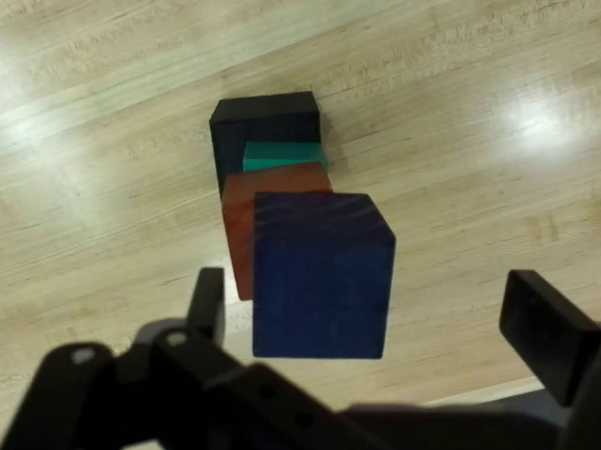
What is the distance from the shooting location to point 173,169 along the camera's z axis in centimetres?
38.2

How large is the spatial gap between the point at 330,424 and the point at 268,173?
18.7 cm

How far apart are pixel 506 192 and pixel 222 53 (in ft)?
0.77

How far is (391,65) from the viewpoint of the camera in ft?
1.17

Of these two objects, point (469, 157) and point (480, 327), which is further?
point (480, 327)

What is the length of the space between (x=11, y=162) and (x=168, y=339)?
0.34 m

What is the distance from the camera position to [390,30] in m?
0.35

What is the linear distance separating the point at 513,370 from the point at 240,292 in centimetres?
33.4

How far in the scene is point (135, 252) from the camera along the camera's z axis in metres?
0.41

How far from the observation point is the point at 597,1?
0.34 meters

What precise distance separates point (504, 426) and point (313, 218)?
10.9 centimetres

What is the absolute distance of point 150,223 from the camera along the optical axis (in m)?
0.40

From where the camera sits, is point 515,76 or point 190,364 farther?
point 515,76

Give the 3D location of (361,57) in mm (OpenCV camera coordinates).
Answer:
(41, -114, 353)

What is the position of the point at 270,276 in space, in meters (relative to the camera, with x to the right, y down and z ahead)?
(-0.010, 0.018, 0.172)

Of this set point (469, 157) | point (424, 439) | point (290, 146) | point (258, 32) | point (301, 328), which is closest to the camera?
point (424, 439)

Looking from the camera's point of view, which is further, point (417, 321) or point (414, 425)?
point (417, 321)

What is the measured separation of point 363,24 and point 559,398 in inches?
10.89

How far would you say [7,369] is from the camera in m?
0.46

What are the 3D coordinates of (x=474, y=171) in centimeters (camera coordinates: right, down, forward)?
(12.9, -4.0, 38.9)

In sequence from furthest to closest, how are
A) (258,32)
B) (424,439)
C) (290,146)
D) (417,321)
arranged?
(417,321) > (258,32) > (290,146) > (424,439)

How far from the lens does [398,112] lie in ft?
1.21

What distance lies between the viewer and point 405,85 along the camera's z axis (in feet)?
1.19
